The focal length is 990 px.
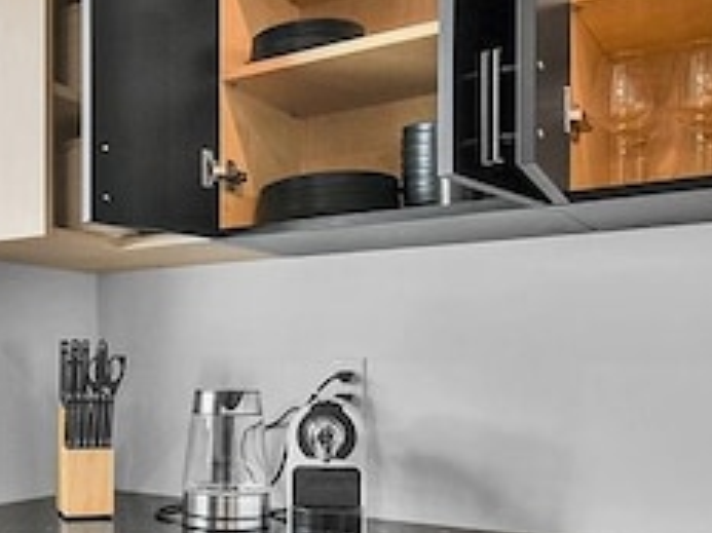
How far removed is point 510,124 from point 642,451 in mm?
721

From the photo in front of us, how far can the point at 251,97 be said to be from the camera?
1.80m

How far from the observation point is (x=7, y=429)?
1.96 meters

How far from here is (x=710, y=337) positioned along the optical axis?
170 cm

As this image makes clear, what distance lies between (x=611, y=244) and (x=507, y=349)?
245 millimetres

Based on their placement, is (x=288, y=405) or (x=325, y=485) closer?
(x=325, y=485)

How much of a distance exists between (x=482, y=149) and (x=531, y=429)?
710 mm

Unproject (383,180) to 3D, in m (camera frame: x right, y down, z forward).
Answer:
(0.03, -0.13, 1.62)

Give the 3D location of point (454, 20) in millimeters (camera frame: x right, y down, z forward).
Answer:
(107, -292, 1256)

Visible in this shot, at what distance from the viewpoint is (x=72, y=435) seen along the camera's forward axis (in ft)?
5.93

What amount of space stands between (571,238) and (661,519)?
1.58ft

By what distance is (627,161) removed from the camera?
167cm

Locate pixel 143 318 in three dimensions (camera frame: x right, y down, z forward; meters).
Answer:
(-0.48, 0.12, 2.16)

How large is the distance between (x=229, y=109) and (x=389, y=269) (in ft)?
1.44

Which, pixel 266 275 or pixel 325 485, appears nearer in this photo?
pixel 325 485

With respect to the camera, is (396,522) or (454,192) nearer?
(454,192)

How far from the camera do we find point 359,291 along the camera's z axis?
1.95 metres

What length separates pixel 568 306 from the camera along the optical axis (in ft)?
5.88

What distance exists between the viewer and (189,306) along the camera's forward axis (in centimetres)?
210

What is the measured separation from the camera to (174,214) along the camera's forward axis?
1592 millimetres

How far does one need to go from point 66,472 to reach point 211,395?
33cm
